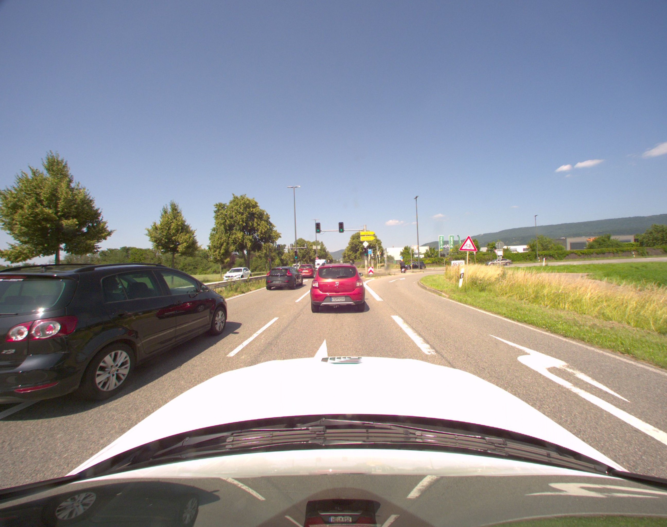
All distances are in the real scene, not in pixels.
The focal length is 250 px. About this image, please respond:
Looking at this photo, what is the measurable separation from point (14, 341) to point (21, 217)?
22.9 metres

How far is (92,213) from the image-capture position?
63.4 ft

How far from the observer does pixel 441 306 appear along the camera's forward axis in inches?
332

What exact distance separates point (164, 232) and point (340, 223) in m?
21.2

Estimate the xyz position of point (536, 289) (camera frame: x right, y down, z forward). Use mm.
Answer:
(7489, 1016, 9435)

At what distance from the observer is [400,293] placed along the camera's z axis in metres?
12.2

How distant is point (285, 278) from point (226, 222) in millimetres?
39685

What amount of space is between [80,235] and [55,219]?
2.10m

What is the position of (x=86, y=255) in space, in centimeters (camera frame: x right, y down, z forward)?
(-1944, -50, 1926)

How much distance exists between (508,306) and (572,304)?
174cm

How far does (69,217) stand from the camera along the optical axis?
18.4 m

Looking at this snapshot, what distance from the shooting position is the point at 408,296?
11.1 meters

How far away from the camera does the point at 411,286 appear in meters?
16.1

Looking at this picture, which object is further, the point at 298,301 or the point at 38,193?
the point at 38,193

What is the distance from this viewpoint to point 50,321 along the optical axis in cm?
243

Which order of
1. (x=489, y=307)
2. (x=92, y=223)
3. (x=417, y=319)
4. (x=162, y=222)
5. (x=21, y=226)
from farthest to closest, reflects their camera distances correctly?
1. (x=162, y=222)
2. (x=92, y=223)
3. (x=21, y=226)
4. (x=489, y=307)
5. (x=417, y=319)

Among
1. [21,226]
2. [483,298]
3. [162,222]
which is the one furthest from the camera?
[162,222]

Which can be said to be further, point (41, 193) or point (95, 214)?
point (95, 214)

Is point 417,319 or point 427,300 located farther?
point 427,300

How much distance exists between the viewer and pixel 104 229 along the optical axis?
779 inches

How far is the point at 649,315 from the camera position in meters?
5.75

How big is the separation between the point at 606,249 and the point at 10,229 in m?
85.8

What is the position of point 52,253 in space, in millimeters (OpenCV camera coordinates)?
(-20677, -605, 18058)
